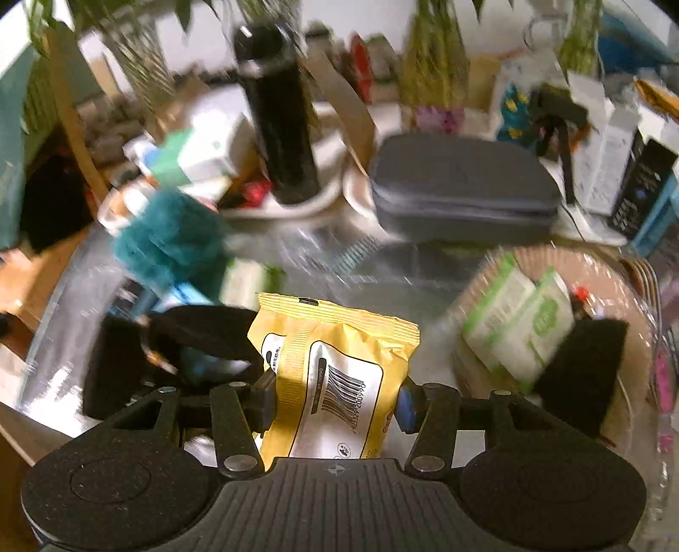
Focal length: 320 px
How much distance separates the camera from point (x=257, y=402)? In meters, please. 0.09
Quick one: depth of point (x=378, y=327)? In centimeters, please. 12
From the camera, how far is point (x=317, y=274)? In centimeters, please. 35
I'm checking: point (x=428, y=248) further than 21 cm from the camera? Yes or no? Yes.
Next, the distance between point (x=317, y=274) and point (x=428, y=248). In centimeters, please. 13
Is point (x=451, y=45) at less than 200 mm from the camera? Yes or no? No.
